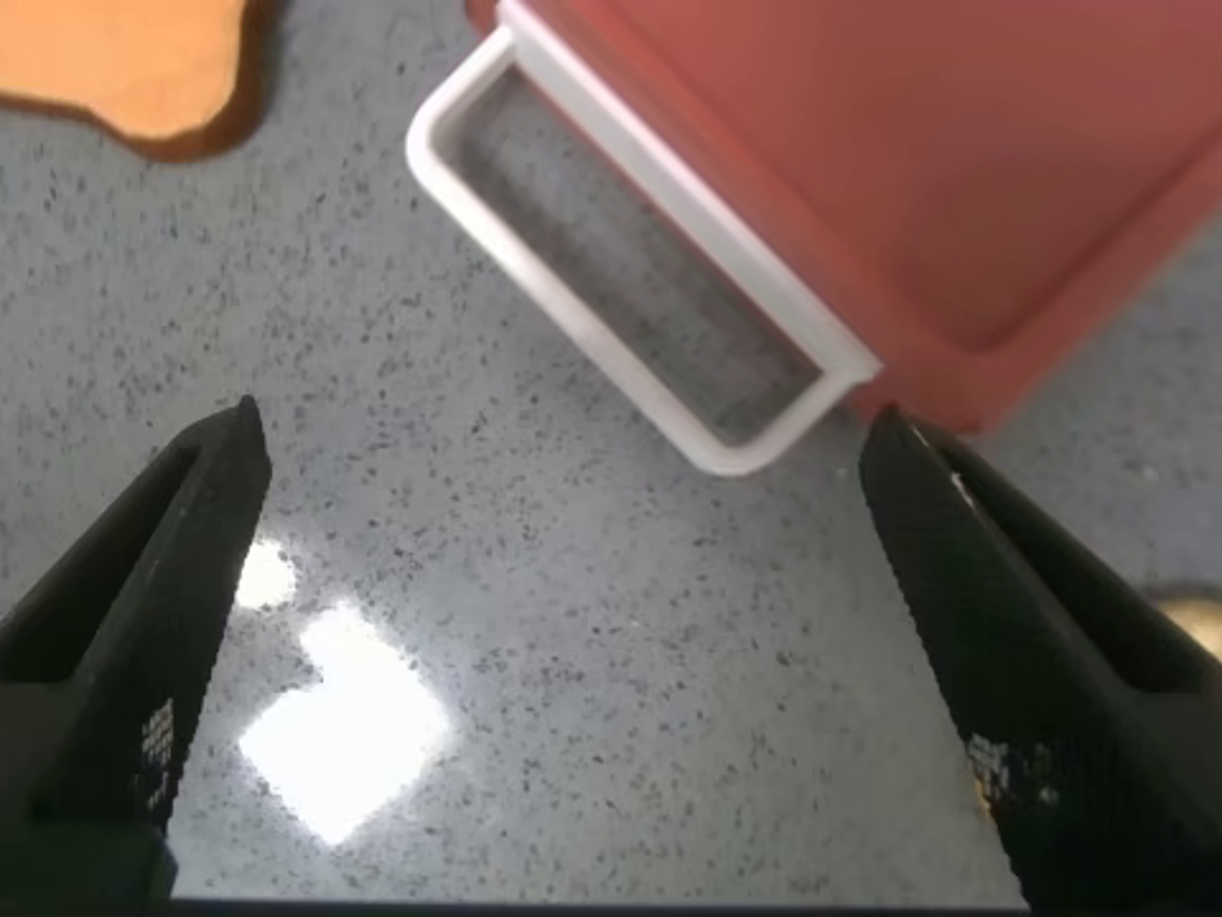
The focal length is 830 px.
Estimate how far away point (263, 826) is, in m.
0.299
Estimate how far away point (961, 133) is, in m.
0.211
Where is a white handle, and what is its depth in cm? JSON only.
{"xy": [520, 42], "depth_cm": 24.4}
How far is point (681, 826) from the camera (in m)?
0.291
